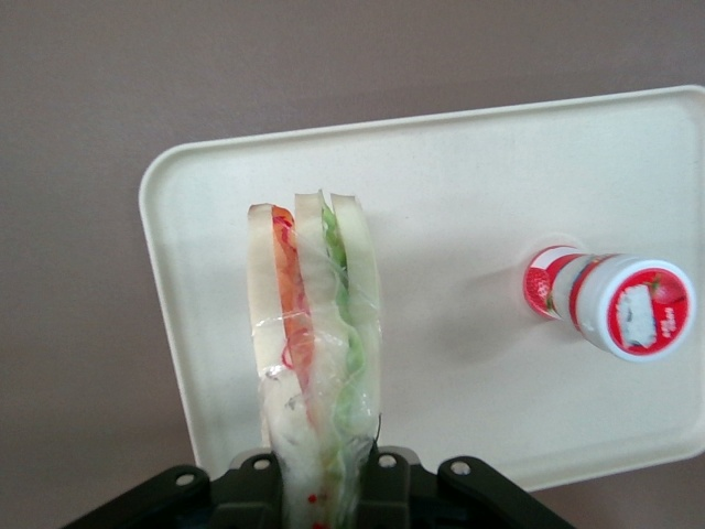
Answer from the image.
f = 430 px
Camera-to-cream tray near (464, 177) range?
27.3 centimeters
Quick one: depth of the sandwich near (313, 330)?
14.2 centimeters
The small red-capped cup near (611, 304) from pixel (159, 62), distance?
27.7 centimeters
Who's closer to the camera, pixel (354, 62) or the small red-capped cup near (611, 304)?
the small red-capped cup near (611, 304)
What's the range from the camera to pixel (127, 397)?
27.4 centimeters
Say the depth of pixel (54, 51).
23.9 centimeters
